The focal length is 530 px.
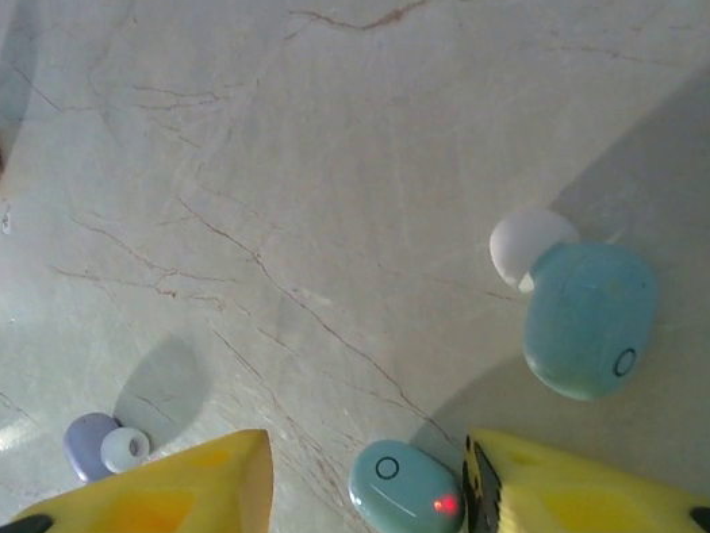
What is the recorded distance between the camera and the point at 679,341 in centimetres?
7.3

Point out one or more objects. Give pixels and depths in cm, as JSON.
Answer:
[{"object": "table", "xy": [338, 94], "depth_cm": 9.9}]

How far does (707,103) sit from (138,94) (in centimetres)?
12.1

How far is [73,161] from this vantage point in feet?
0.504

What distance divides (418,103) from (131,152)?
0.084 metres

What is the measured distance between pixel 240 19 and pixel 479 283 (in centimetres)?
7.4

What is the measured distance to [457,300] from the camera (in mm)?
92

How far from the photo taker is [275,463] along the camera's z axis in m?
0.123

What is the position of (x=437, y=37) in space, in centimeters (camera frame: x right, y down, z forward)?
(1.4, -3.8, 8.7)

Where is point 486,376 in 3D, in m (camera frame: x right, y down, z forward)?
(0.022, 0.019, 0.091)

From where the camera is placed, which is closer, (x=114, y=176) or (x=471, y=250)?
(x=471, y=250)

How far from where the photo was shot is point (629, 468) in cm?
8.0

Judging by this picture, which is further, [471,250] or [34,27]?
[34,27]

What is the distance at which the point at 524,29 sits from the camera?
0.258 ft

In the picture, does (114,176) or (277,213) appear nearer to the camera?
(277,213)

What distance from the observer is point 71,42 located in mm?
146

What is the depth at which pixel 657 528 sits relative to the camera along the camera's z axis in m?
0.060

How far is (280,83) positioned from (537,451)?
3.22 inches
